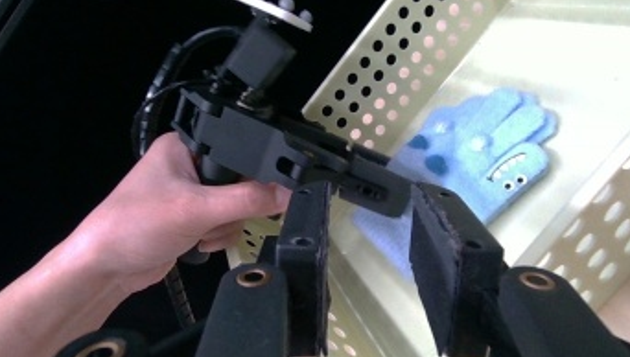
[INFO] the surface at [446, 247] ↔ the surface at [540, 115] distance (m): 0.193
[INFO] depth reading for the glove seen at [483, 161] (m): 0.234
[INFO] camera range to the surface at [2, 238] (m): 0.876
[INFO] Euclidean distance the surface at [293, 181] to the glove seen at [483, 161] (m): 0.117
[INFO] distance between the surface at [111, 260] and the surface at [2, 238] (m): 0.855
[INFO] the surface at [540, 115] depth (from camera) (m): 0.228
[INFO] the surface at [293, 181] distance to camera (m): 0.197
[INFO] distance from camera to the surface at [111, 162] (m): 0.858
